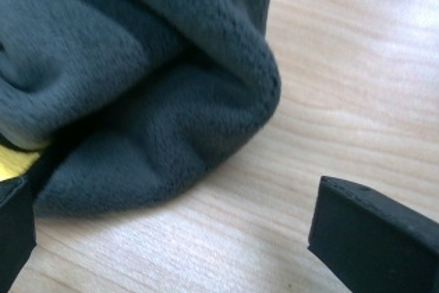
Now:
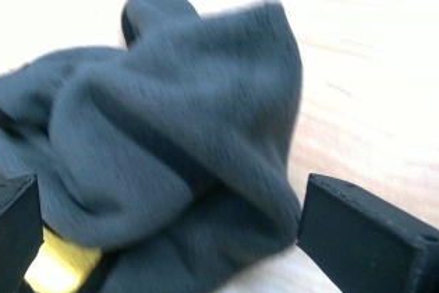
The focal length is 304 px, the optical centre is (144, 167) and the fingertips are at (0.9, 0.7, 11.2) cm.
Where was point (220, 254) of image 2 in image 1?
[188, 143]
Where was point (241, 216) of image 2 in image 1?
[210, 90]
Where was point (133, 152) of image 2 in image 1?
[72, 4]
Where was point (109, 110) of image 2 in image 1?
out of view
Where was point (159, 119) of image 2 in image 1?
out of view
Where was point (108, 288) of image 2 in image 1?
[54, 183]
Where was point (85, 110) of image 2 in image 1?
out of view
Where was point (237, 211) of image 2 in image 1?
[205, 83]
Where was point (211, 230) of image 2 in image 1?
[175, 113]
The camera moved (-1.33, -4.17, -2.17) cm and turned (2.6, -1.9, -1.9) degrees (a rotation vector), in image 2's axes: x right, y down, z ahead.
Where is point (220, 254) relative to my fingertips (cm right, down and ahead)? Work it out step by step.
Same point in image 1: (188, 143)
Lens distortion: small
With the camera's turn undone = (188, 143) rotated by (-2.6, 1.9, 1.9) degrees = (199, 158)
Shift in y = 158 − 254 = -96 px
Pixels from centre = 158 − 167 = -9 px
Depth = (focal length × move down − pixels from centre × move ahead) / shift = (304 × (-4.17) − (-9) × (-2.17)) / (-96) = (-1267.68 − 19.53) / (-96) = -1287.21 / (-96) = 13.4 cm
Right of the camera = (x − centre x) × depth / focal length = (220 − 144) × 13.4 / 304 = 3.4 cm
Down from the camera = (y − centre y) × depth / focal length = (254 − 167) × 13.4 / 304 = 3.8 cm
Offset = (right, down, depth) − fingertips = (3.4, 3.8, 13.4) − (0.9, 0.7, 11.2) = (2.5, 3.1, 2.2) cm
Between the fingers? no
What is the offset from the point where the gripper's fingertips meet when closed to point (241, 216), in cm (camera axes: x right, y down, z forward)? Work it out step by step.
Same point in image 1: (210, 90)
Lens distortion: small
With the camera's turn undone = (210, 90) rotated by (-2.6, 1.9, 1.9) degrees = (222, 106)
Shift in y = 106 − 216 = -110 px
Pixels from centre = 106 − 167 = -61 px
Depth = (focal length × move down − pixels from centre × move ahead) / shift = (304 × (-4.17) − (-61) × (-2.17)) / (-110) = (-1267.68 − 132.37) / (-110) = -1400.05 / (-110) = 12.7 cm
Right of the camera = (x − centre x) × depth / focal length = (241 − 144) × 12.7 / 304 = 4.1 cm
Down from the camera = (y − centre y) × depth / focal length = (216 − 167) × 12.7 / 304 = 2.0 cm
Offset = (right, down, depth) − fingertips = (4.1, 2.0, 12.7) − (0.9, 0.7, 11.2) = (3.2, 1.3, 1.5) cm
Between the fingers? maybe
